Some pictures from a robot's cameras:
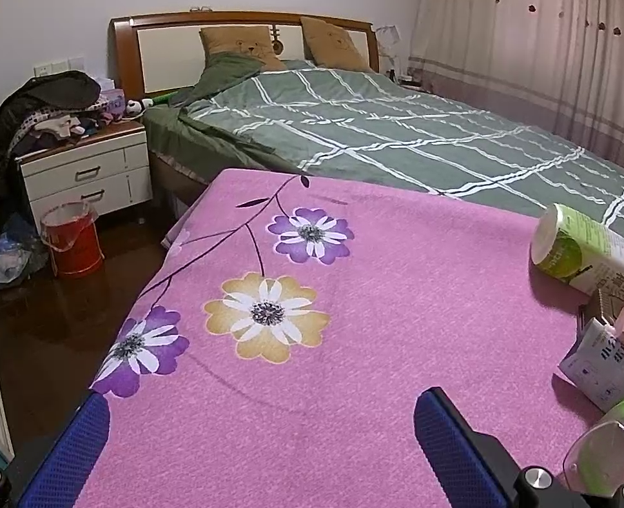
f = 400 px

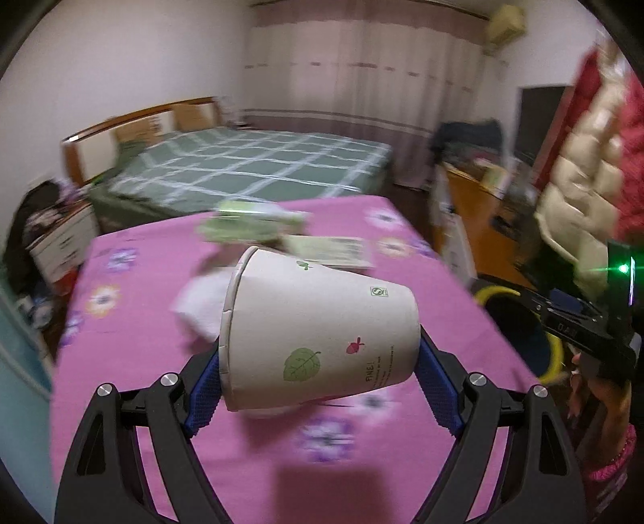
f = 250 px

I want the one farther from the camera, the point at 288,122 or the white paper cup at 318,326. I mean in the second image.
Given the point at 288,122 and the white paper cup at 318,326, the farther one from the lens is the point at 288,122.
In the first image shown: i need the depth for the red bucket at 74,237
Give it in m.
The camera is separated from the red bucket at 74,237 by 1.37 meters.
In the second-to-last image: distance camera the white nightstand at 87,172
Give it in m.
From where the picture was taken, the white nightstand at 87,172 is about 1.45 meters away.
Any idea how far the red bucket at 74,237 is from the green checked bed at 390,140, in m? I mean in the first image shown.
Measured in 3D, the distance from the red bucket at 74,237 to the green checked bed at 390,140 is 1.24 meters.
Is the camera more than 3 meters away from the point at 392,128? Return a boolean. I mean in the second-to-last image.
False
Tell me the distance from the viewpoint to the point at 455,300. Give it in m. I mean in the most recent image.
Measured from the camera, the point at 455,300 is 0.32 meters away.
